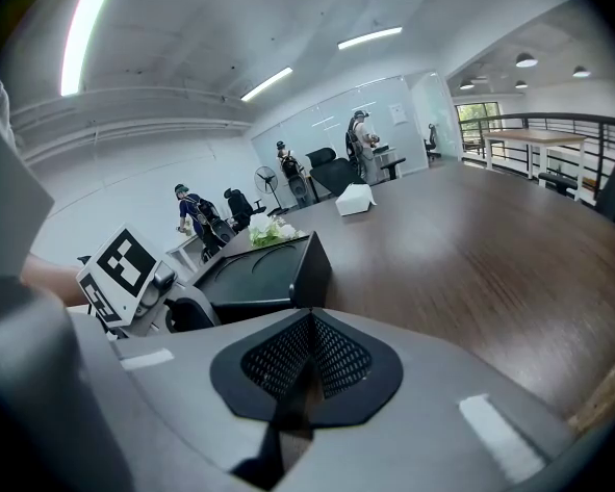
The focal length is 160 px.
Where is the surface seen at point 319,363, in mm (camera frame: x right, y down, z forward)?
(8, 77, 91)

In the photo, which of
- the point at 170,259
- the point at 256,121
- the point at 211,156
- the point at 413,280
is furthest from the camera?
the point at 256,121

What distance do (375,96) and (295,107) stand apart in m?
1.943

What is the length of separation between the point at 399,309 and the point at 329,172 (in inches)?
53.94

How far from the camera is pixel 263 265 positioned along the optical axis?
25.9 centimetres

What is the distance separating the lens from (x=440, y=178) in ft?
1.391

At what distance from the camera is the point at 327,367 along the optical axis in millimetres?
84

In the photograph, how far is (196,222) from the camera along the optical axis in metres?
1.878

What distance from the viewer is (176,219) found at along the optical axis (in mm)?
2321

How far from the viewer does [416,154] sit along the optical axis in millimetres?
2830

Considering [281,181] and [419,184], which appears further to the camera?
[281,181]

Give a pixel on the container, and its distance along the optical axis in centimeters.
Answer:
[265,268], 24.7 centimeters

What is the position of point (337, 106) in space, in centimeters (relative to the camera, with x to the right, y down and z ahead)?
(67.9, -322.2, 281.1)

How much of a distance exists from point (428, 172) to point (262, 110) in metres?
4.614

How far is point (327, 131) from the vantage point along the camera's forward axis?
317.4 cm

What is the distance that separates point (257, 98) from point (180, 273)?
4.536m

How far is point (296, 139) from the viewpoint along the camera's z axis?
11.373 feet

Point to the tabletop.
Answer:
[481, 253]

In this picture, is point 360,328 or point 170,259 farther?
point 170,259
